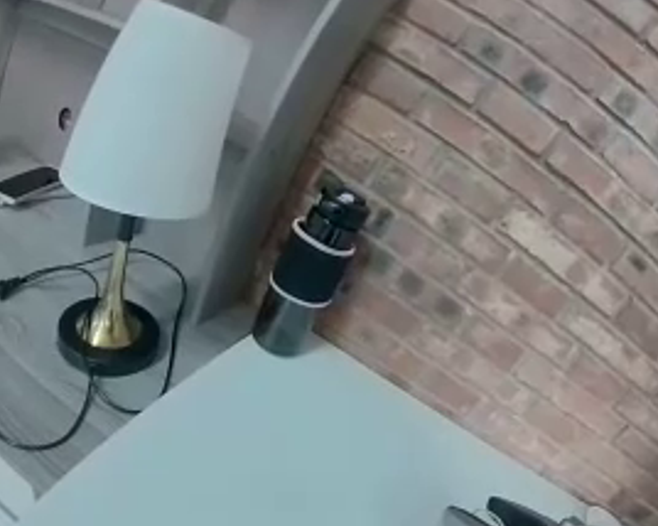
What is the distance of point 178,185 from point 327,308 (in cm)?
34.7

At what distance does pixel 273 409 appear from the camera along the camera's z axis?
476 mm

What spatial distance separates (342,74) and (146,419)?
0.50 metres

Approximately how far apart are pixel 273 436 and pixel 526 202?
46.9cm

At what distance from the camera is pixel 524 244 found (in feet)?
1.67

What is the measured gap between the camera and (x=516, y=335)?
0.53 meters

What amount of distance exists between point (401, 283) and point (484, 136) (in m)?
0.26

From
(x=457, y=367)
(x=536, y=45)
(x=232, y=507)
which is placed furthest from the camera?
(x=457, y=367)

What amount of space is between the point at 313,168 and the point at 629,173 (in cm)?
47.3

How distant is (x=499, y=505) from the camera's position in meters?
0.33

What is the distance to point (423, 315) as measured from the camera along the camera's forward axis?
590 millimetres

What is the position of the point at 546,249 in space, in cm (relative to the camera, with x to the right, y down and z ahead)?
(31.2, -3.6, 49.6)

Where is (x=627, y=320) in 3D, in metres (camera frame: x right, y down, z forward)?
(0.456, 0.064, 0.453)

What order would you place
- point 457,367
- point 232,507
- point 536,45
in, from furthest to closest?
1. point 457,367
2. point 536,45
3. point 232,507

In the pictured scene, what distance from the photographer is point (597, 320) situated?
0.47 metres

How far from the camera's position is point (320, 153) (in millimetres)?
613

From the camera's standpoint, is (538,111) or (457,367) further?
(457,367)

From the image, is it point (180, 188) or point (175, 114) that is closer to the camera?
point (175, 114)

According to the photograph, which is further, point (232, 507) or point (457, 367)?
point (457, 367)

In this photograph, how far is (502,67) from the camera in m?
0.49

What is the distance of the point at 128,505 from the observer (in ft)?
0.98

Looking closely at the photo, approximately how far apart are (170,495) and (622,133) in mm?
702

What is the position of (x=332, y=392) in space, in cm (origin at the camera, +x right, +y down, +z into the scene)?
(-0.1, 19.2, 55.3)
